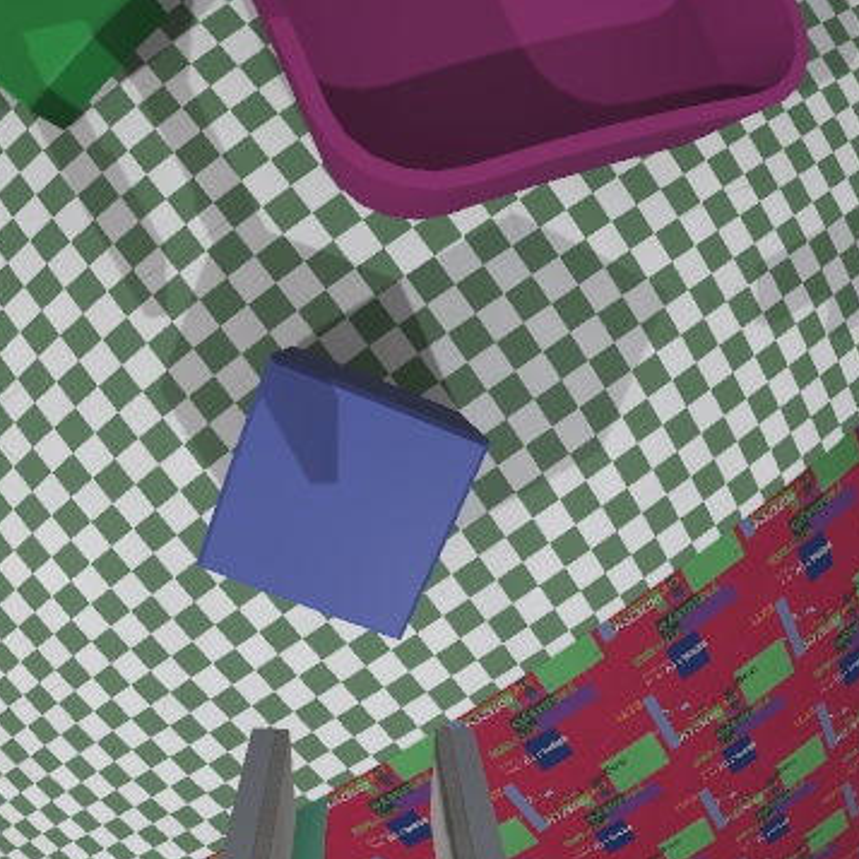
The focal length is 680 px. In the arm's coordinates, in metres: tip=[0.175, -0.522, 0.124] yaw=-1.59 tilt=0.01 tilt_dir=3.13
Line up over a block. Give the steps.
Block: at (20, 10)
Going straight down, the gripper lands at: (362, 622)
Offset right in the picture ≈ -0.092 m
Offset up in the picture ≈ 0.161 m
Picture right, in the arm's axes = (cos(yaw), sin(yaw)) = (cos(-1.59), sin(-1.59)) = (-0.019, -1.000)
Picture up, in the arm's axes = (-sin(yaw), cos(yaw)) = (1.000, -0.019)
Move = offset right × picture right + offset up × picture up = -0.092 × (-0.019, -1.000) + 0.161 × (1.000, -0.019) = (0.163, 0.089) m
Goal = tip + move = (0.175, -0.522) + (0.163, 0.089) = (0.338, -0.433) m
Distance to move = √(0.163² + 0.089²) = 0.186 m
Lined up before the move (within 0.02 m)? 0.186 ≥ 0.02, so no
